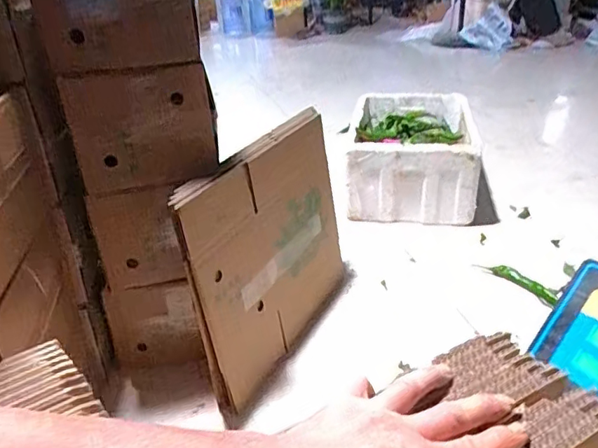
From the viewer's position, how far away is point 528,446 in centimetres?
33.9

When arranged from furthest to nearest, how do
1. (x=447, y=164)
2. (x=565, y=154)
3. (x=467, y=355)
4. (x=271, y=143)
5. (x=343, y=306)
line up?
1. (x=565, y=154)
2. (x=447, y=164)
3. (x=343, y=306)
4. (x=271, y=143)
5. (x=467, y=355)

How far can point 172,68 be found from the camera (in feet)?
2.394

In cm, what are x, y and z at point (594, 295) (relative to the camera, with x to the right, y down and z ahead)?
(29.9, 7.3, 54.4)

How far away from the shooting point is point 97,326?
0.985 m

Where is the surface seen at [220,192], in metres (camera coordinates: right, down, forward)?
(-0.114, -0.046, 0.779)

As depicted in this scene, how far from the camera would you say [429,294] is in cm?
120.0

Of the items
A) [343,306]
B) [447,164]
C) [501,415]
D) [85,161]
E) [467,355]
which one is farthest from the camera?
[447,164]

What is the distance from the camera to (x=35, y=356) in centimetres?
58.0

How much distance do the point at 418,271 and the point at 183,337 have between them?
56.7 centimetres

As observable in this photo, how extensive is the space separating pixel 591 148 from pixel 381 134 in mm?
797

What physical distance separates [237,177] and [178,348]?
40.1 cm

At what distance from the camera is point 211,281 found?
827mm

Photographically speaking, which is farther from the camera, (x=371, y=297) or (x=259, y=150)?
(x=371, y=297)

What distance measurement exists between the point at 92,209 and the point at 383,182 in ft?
2.457

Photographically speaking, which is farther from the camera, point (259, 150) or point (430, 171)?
point (430, 171)

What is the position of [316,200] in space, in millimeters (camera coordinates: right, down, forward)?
(36, -48, 1092)

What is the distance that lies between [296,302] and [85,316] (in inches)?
15.25

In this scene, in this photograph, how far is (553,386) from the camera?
38.6 centimetres

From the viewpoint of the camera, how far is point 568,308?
55.1cm

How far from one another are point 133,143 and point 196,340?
40.8 centimetres

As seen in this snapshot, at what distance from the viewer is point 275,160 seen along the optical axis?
95.2cm

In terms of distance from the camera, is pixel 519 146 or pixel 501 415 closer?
pixel 501 415
